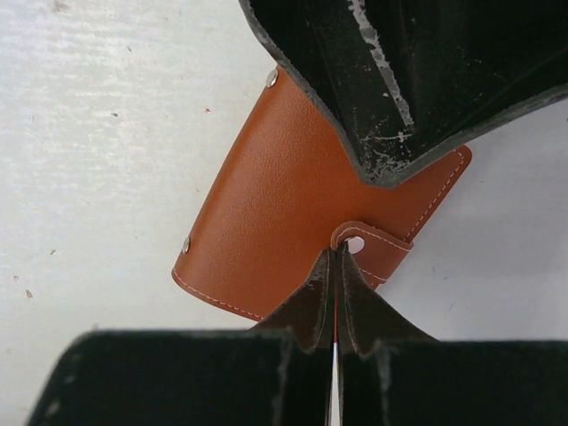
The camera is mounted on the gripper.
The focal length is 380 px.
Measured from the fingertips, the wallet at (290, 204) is 27 millimetres away.
